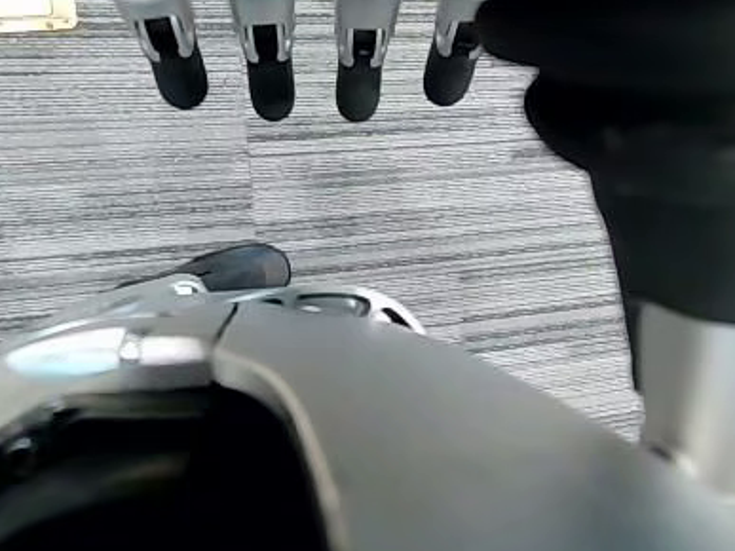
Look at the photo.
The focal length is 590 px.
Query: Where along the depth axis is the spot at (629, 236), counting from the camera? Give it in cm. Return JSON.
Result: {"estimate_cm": 7.2}
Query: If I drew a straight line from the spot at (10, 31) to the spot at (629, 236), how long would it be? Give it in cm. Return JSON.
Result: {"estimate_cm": 62.5}
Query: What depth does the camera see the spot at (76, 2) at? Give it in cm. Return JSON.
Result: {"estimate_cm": 54.4}
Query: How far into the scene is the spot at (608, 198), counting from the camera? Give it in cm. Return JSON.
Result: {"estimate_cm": 6.9}
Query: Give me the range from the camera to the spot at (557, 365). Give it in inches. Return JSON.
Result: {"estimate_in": 29.0}
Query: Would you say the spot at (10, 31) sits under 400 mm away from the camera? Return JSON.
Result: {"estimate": false}
